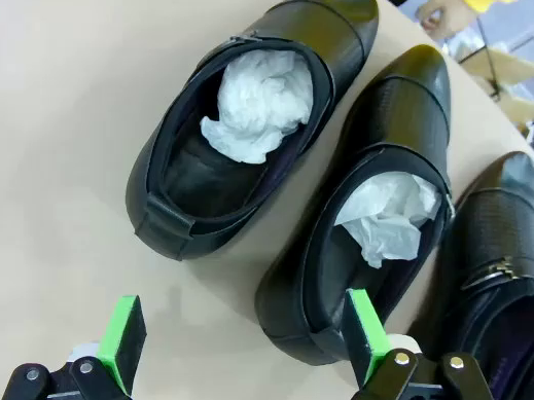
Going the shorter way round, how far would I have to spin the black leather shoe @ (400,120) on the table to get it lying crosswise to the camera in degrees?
58 degrees.
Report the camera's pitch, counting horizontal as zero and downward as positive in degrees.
75 degrees.
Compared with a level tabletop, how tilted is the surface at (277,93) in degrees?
4 degrees.
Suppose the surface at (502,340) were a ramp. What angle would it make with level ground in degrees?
33 degrees.
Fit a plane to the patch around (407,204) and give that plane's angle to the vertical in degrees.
28 degrees.
